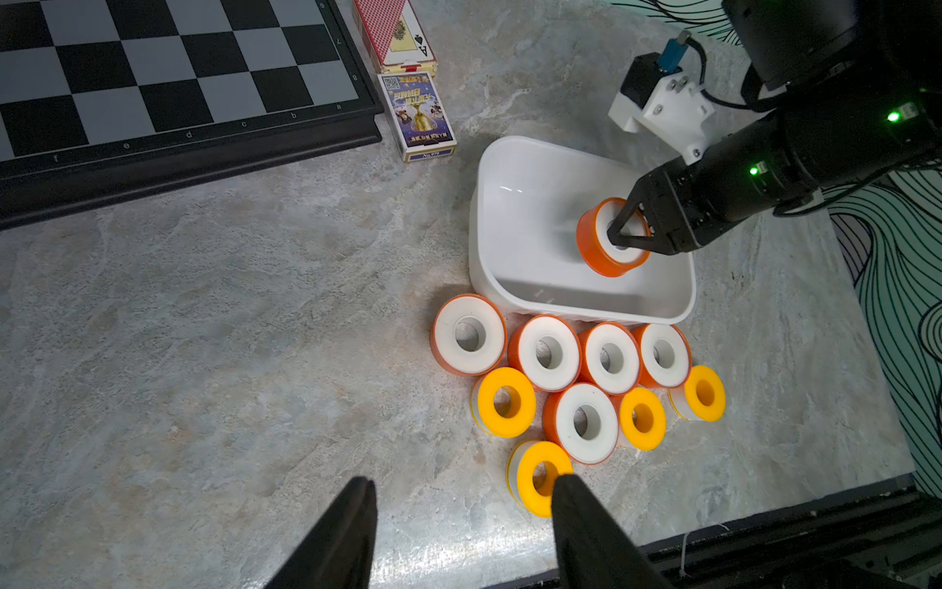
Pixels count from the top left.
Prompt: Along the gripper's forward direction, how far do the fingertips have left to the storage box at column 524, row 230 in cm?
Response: approximately 30.8cm

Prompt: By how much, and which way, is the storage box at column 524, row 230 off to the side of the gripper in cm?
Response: right: 6.8cm

